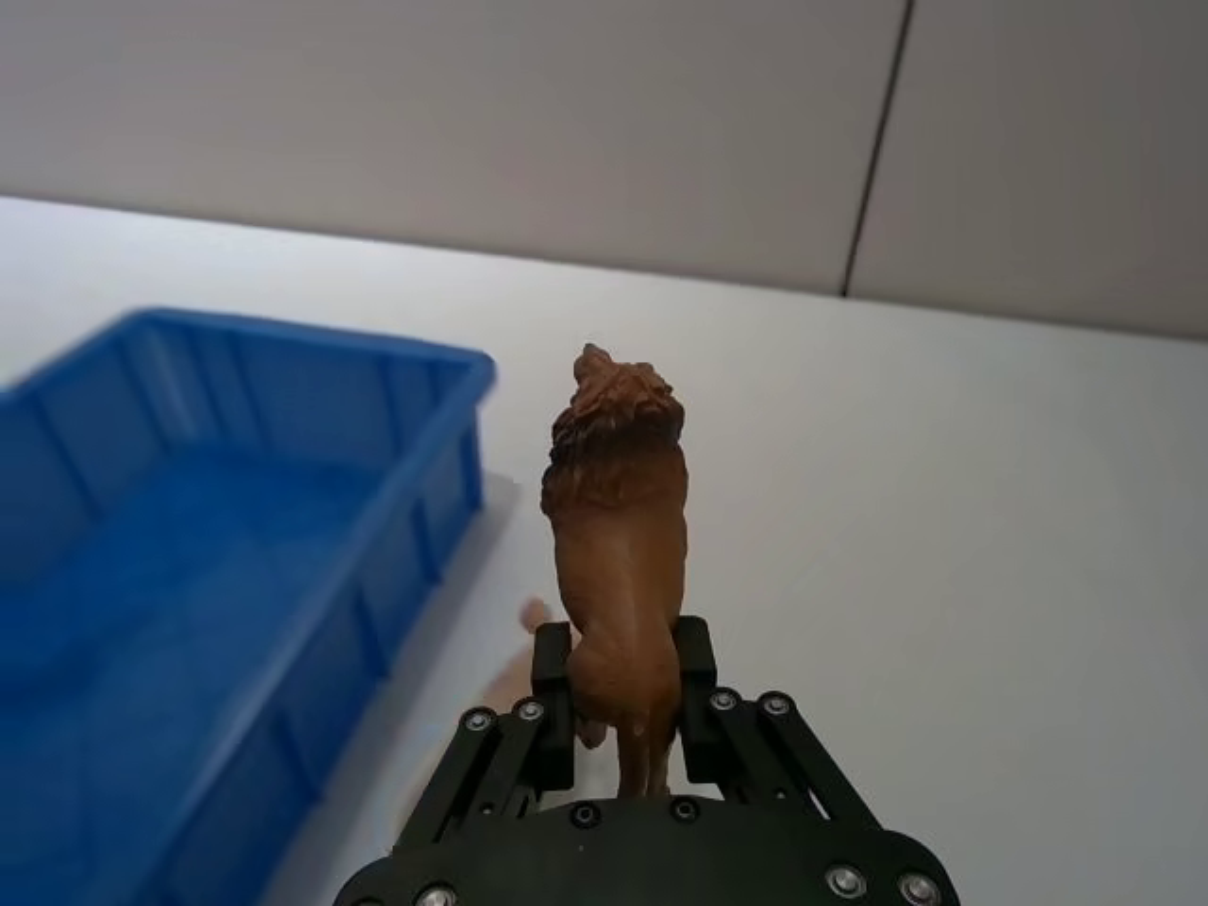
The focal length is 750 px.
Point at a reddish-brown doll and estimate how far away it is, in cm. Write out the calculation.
Pixel: (614, 548)
Endpoints: (555, 568), (683, 571)
Size in pixels = sqrt((683 - 555)**2 + (571 - 568)**2) = 128 px
Physical size ~ 2.8 cm
Distance from the camera = focal length * physical size / size in pixels = 750 * 2.8 / 128 = 16.4 cm
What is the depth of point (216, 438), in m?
0.370
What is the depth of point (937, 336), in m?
0.490
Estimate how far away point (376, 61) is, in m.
0.519
